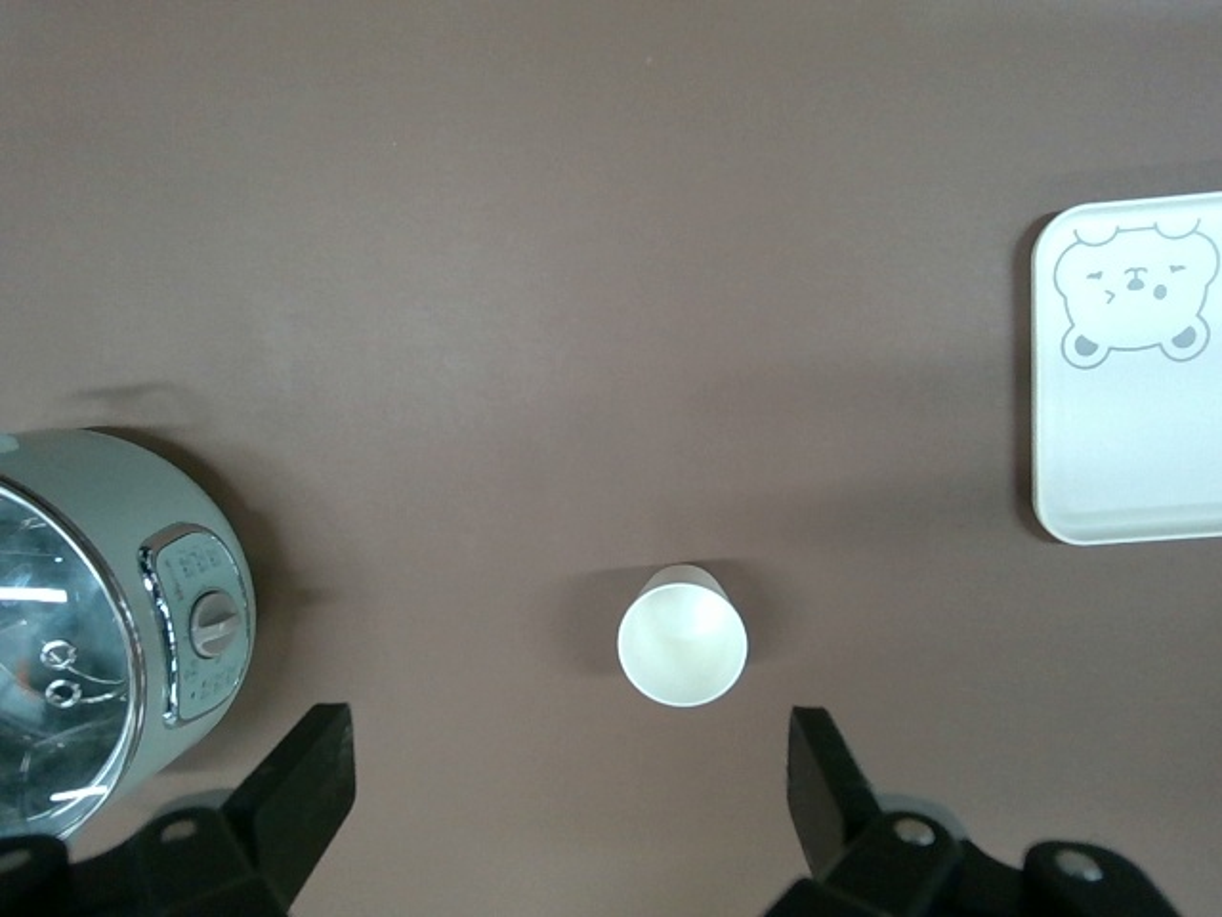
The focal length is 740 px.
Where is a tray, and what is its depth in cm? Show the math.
Location: (1129, 438)
Endpoints: (1125, 201), (1125, 541)
Size in pixels = 541 - 201 = 340 px
True size ~ 22.1 cm
Depth = focal length * true size / size in pixels = 740 * 22.1 / 340 = 48.1 cm
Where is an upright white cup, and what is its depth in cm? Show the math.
Location: (682, 642)
Endpoints: (638, 596), (730, 688)
Size in pixels = sqrt((730 - 638)**2 + (688 - 596)**2) = 130 px
True size ~ 7.7 cm
Depth = focal length * true size / size in pixels = 740 * 7.7 / 130 = 43.8 cm
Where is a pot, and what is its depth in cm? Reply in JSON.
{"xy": [96, 639], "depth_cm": 45.8}
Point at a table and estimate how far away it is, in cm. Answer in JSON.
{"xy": [575, 251], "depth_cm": 49.4}
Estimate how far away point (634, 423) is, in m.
0.508
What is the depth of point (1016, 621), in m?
0.512
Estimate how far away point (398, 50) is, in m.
0.483
